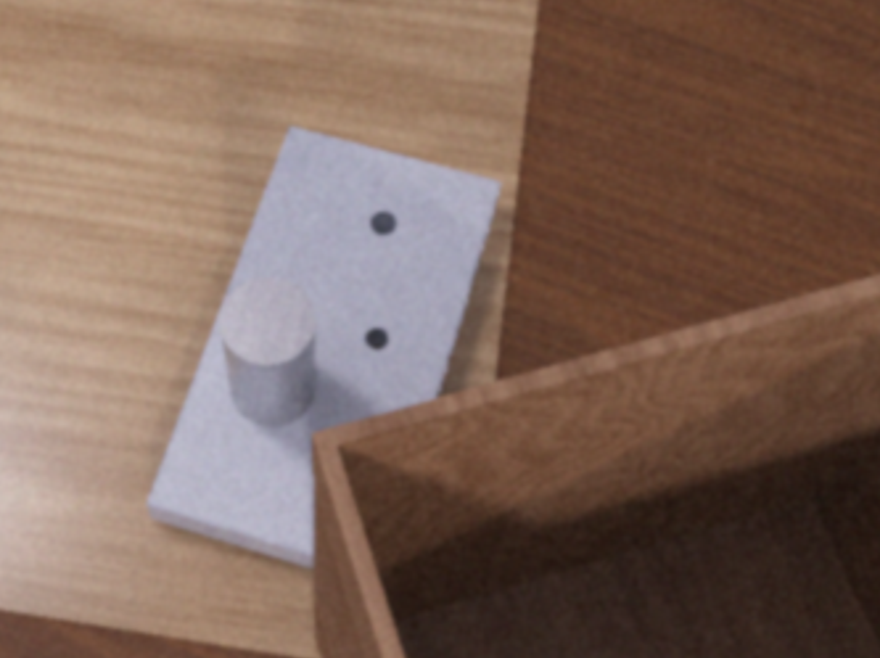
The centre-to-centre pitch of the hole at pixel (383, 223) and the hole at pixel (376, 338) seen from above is 2.9 cm.
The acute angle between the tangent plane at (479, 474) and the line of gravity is 0°.
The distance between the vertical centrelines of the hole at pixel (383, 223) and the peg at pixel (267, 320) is 4.7 cm.
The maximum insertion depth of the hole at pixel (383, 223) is 0.7 cm.
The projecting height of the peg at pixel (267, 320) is 3.4 cm.
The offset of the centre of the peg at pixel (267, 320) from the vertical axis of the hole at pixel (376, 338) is 2.5 cm.
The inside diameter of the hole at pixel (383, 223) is 0.6 cm.
